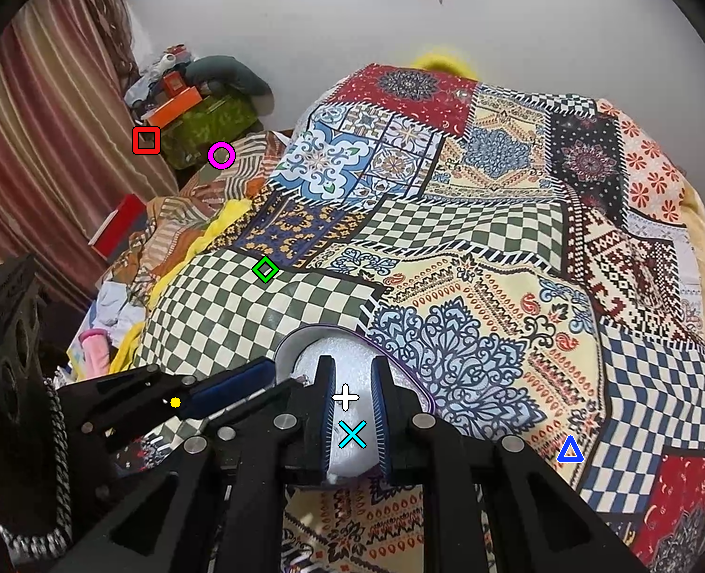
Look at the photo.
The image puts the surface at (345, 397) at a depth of 6.3 inches.
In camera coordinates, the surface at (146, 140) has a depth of 46.6 inches.
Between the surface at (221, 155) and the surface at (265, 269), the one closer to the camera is the surface at (265, 269).
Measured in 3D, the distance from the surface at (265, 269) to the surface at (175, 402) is 6.3 inches.
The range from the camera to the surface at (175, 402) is 4.4 inches.
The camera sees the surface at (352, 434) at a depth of 5.8 inches.
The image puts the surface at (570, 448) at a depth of 4.1 inches.
